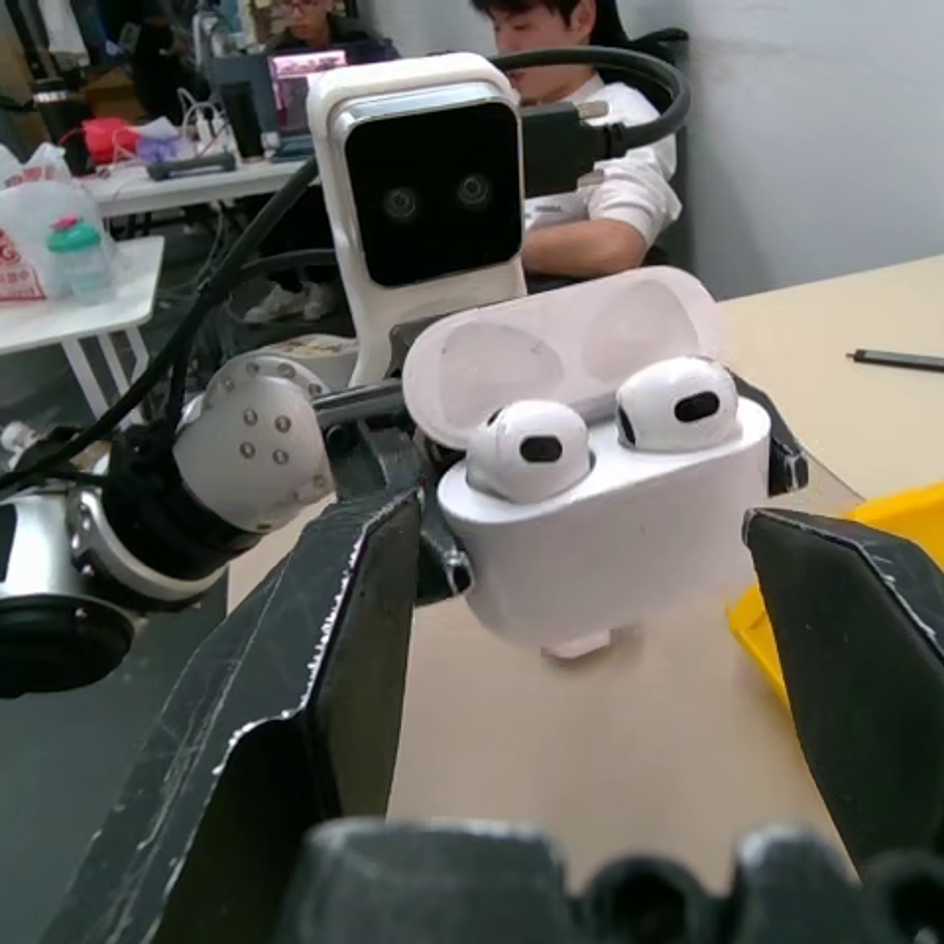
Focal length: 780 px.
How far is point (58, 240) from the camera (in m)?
1.38
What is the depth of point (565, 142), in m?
0.19
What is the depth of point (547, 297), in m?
0.16
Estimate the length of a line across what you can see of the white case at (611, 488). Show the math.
True size ≈ 6.6 cm
Endpoints: (551, 294), (651, 615)
Size in the image = √((651 − 551)² + (615 − 294)²) = 336 px
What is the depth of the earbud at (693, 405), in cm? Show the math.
True size ≈ 1.9 cm
Endpoints: (618, 405), (736, 405)
Size in the image = 736 − 618 = 118 px
Depth = focal length × true size ÷ size in the image = 780 × 1.9 ÷ 118 = 12.6 cm
